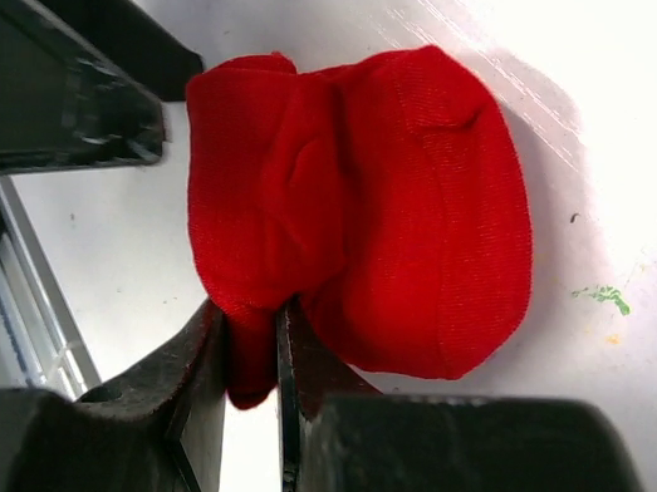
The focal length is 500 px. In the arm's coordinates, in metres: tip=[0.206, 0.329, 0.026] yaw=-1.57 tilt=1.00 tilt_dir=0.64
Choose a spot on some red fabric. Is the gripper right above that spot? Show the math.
Red fabric: at (358, 190)
Going straight down, the gripper lands at: (291, 292)
Offset right in the image ≈ 0.036 m
Offset up in the image ≈ 0.034 m
Image right, in the arm's axes = (cos(yaw), sin(yaw)) = (cos(-1.57), sin(-1.57)) = (0.001, -1.000)
Image up, in the arm's axes = (-sin(yaw), cos(yaw)) = (1.000, 0.001)
Move = offset right × image right + offset up × image up = 0.036 × (0.001, -1.000) + 0.034 × (1.000, 0.001) = (0.034, -0.036) m
Goal = tip + move = (0.206, 0.329) + (0.034, -0.036) = (0.240, 0.293) m
Length of the move = √(0.034² + (-0.036)²) = 0.050 m
Lined up (within 0.02 m)? 0.050 ≥ 0.02, so no
